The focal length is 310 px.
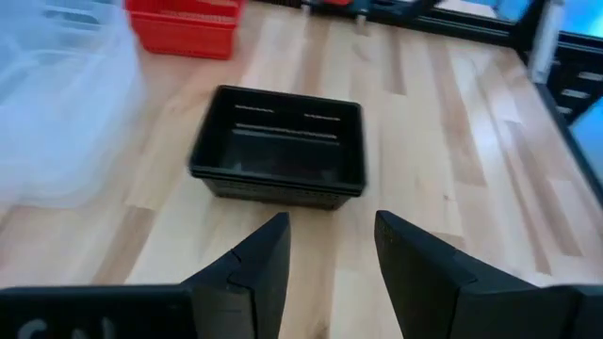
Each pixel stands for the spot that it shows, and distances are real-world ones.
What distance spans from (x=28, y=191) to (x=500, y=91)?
2.072ft

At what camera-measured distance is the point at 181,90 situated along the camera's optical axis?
0.41 metres

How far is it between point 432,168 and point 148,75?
0.40m

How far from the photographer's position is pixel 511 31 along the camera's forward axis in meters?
0.60

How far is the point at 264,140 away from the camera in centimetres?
36.2

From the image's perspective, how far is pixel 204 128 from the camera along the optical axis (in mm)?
285

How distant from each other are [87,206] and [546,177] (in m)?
0.53

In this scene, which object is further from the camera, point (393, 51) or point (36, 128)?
point (393, 51)

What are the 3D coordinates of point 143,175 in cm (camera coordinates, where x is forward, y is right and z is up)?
(32.3, -17.1, -0.3)

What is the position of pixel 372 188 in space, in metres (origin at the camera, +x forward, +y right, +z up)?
(0.348, 0.078, -0.018)

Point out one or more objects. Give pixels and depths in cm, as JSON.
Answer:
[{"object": "black baskets", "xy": [278, 146], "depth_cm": 36.1}]

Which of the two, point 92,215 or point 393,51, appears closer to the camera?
point 92,215

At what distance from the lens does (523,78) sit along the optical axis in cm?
53.4

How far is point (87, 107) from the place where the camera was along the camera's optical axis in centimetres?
26.7

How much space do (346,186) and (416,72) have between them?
1.111 ft

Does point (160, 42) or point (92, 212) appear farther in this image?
point (160, 42)

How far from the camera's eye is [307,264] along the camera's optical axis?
0.28m

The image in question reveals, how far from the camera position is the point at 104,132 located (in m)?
0.30
